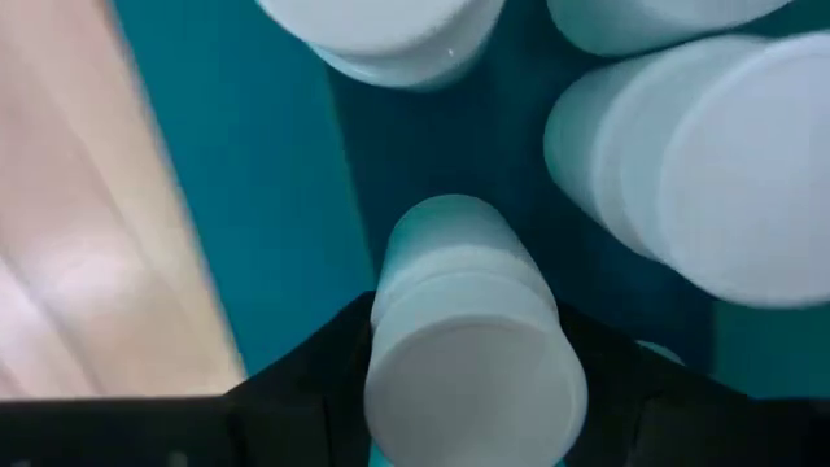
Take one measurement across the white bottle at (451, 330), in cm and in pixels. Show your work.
Actual size ≈ 3.1 cm
Edges: (375, 330), (560, 330)
Size in pixels = 560 − 375 = 185 px
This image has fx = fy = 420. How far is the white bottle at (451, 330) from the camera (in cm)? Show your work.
Distance = focal length × actual size ÷ size in pixels = 420 × 3.1 ÷ 185 = 7.0 cm
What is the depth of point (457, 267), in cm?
7.7
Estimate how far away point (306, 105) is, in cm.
12.5
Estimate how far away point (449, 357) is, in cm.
6.5
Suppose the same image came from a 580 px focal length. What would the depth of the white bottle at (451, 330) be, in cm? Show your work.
Distance = focal length × actual size ÷ size in pixels = 580 × 3.1 ÷ 185 = 9.7 cm
